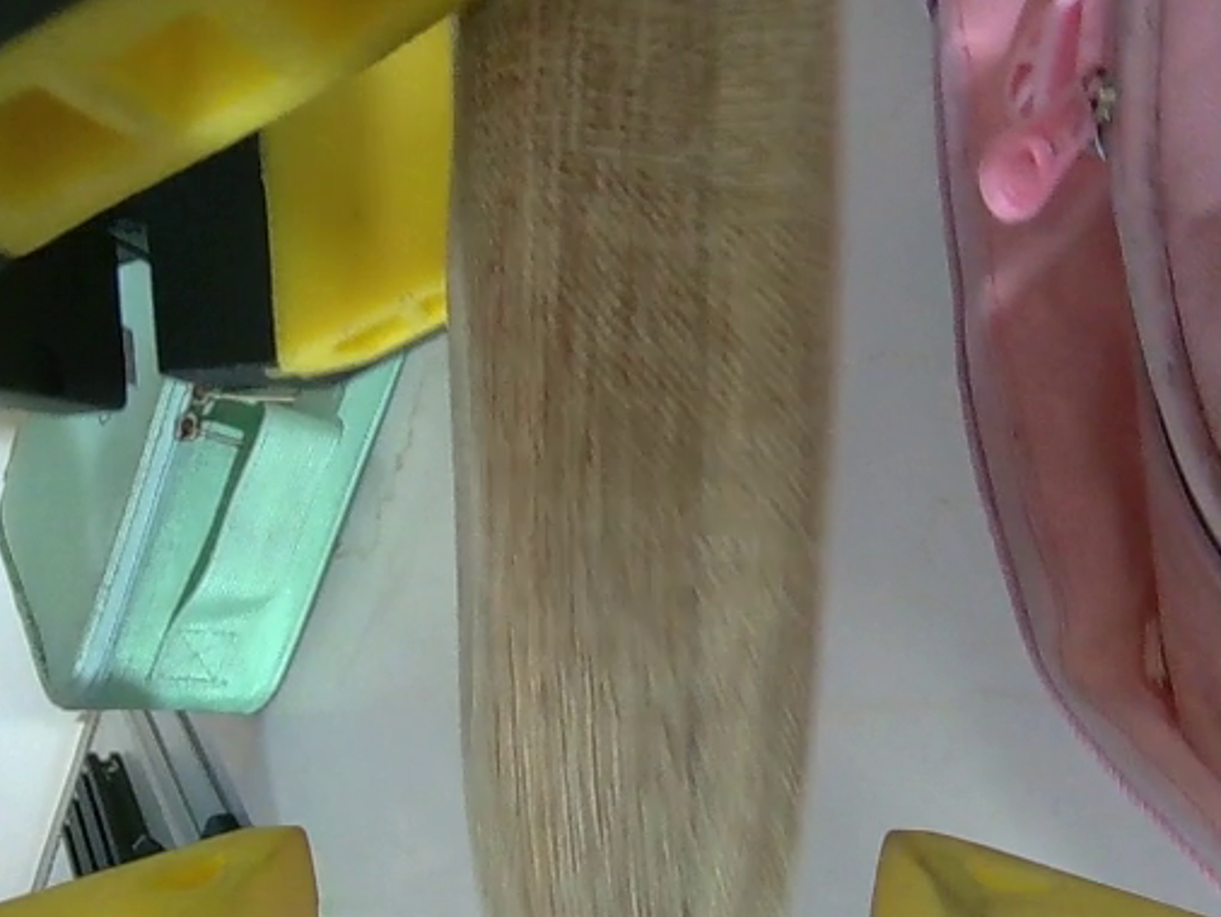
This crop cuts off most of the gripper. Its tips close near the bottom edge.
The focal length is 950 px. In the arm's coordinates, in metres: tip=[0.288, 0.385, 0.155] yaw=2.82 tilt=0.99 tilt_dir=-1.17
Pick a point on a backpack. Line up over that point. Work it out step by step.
Backpack: at (1152, 112)
Spot straight below the gripper: (1086, 810)
Offset right in the image ≈ 0.038 m
Offset up in the image ≈ 0.115 m
Image right, in the arm's axes = (cos(yaw), sin(yaw)) = (cos(2.82), sin(2.82)) = (-0.949, 0.316)
Image up, in the arm's axes = (-sin(yaw), cos(yaw)) = (-0.316, -0.949)
Move = offset right × image right + offset up × image up = 0.038 × (-0.949, 0.316) + 0.115 × (-0.316, -0.949) = (-0.072, -0.097) m
Goal = tip + move = (0.288, 0.385) + (-0.072, -0.097) = (0.216, 0.288) m
Length of the move = √((-0.072)² + (-0.097)²) = 0.121 m
Lined up already (within 0.02 m)? 0.121 ≥ 0.02, so no
